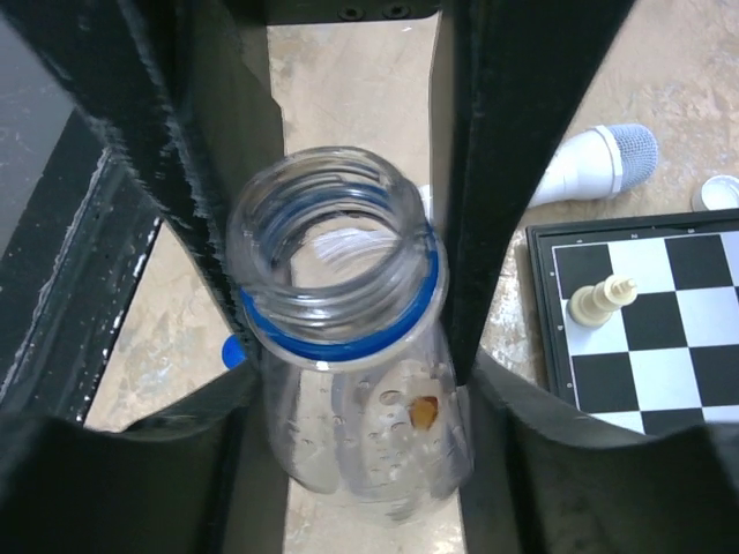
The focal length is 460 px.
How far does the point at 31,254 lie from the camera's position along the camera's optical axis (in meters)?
0.347

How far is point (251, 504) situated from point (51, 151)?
1.369 ft

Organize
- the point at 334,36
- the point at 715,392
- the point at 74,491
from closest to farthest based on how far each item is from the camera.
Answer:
the point at 74,491 < the point at 715,392 < the point at 334,36

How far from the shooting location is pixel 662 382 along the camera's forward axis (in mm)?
271

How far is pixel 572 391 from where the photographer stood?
0.901 ft

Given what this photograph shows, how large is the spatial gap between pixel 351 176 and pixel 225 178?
19mm

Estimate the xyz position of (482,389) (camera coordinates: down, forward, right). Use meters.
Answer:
(0.021, 0.092, 0.021)

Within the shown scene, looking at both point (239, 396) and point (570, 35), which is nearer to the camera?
point (570, 35)

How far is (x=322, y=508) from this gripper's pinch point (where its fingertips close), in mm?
193

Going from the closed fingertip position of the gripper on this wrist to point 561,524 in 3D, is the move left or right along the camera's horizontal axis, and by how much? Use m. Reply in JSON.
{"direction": "right", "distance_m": 0.021}

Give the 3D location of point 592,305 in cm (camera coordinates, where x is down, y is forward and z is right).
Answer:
(1.2, 26.3, 12.5)

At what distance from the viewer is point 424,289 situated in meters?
0.068

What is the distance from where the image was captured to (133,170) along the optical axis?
0.061 meters

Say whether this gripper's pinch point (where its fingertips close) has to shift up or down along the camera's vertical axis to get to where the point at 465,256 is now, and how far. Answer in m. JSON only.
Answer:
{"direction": "up", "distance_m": 0.022}

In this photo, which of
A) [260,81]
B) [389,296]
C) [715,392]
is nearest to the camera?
[389,296]

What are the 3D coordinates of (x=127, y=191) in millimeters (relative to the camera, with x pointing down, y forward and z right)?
(-74, 356, -198)

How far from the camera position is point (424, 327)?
0.071 metres

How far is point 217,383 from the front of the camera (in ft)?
0.313

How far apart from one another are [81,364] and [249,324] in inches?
12.72

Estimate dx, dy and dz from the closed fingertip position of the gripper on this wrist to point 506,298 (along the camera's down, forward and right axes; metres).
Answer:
(-0.008, 0.163, 0.089)

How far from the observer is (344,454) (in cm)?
8.5

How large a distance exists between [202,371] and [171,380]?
0.024 metres

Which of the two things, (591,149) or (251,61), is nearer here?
(251,61)

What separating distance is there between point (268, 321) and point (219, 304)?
18 mm

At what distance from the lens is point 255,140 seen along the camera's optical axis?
0.270 feet

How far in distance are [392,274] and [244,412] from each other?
0.129 feet

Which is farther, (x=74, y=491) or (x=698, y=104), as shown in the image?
(x=698, y=104)
